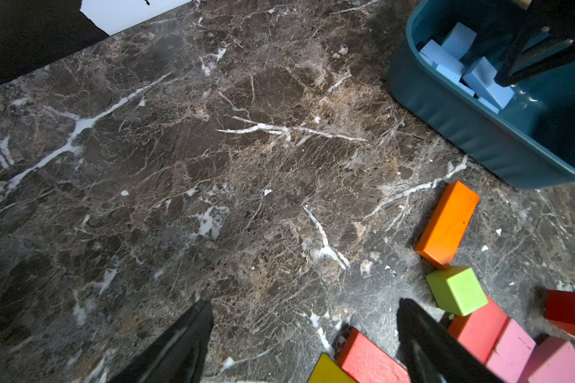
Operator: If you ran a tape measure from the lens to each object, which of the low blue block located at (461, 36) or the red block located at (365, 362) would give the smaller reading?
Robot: the red block
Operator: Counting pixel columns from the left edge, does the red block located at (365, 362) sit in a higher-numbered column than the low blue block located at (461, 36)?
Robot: no
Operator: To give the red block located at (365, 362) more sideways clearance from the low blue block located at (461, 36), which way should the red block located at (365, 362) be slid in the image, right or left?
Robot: left
